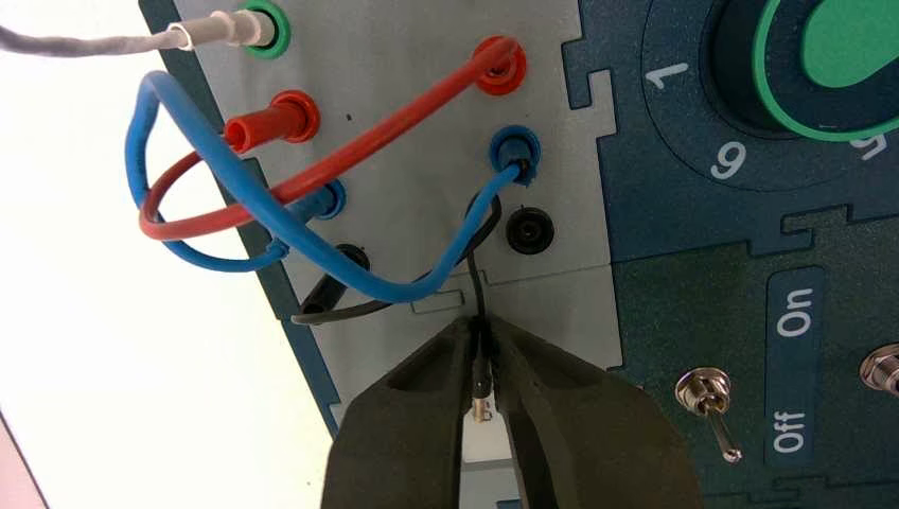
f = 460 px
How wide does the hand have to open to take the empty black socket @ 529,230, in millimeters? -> Approximately 13 mm.
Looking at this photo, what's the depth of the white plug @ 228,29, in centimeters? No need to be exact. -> It's about 10 cm away.
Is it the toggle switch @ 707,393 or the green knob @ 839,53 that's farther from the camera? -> The toggle switch is more distant.
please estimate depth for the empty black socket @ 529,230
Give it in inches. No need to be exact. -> I'd say 5 in.
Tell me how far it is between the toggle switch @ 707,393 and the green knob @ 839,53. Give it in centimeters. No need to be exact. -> I'd say 10 cm.
